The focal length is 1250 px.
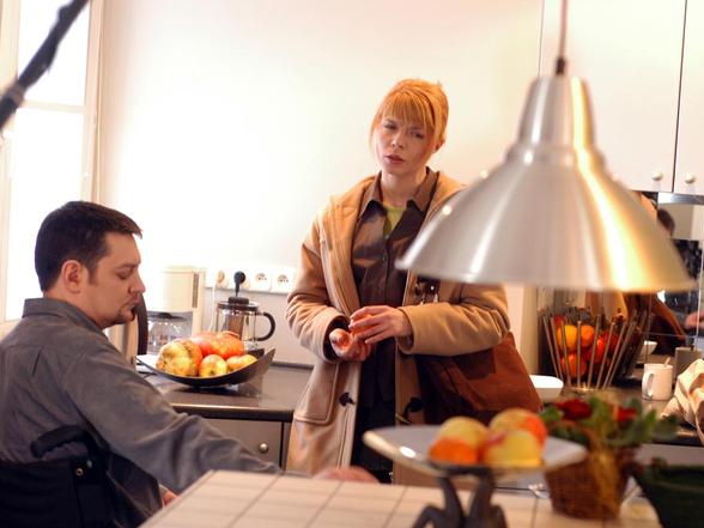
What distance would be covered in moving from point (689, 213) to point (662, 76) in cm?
42

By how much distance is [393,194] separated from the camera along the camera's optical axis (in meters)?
3.06

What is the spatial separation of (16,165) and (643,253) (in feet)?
8.87

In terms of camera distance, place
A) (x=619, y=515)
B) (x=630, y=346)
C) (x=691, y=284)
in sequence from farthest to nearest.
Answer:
(x=630, y=346) → (x=619, y=515) → (x=691, y=284)

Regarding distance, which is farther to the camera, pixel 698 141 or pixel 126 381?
pixel 698 141

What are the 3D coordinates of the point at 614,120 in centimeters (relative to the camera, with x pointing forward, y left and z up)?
(355, -74, 41)

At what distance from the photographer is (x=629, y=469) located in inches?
70.6

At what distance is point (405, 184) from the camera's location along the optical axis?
303 centimetres

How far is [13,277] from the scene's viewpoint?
368 centimetres

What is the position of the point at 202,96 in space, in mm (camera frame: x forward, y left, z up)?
(3898, 464, 522)

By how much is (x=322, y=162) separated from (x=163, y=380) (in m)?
0.85

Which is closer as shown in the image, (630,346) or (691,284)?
(691,284)

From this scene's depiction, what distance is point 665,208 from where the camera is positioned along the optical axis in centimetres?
367

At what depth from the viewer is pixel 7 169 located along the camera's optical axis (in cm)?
360

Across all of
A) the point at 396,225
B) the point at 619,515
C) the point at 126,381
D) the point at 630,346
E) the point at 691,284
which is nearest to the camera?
the point at 691,284

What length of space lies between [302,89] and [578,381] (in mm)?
1209

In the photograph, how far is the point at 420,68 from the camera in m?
3.75

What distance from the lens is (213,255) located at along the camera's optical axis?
390 centimetres

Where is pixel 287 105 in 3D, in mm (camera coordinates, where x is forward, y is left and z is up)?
(3840, 196, 484)

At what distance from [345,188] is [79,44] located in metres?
0.94

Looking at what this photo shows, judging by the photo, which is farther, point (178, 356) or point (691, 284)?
point (178, 356)

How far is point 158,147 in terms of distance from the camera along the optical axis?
394 cm

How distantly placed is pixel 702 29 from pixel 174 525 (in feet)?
7.86
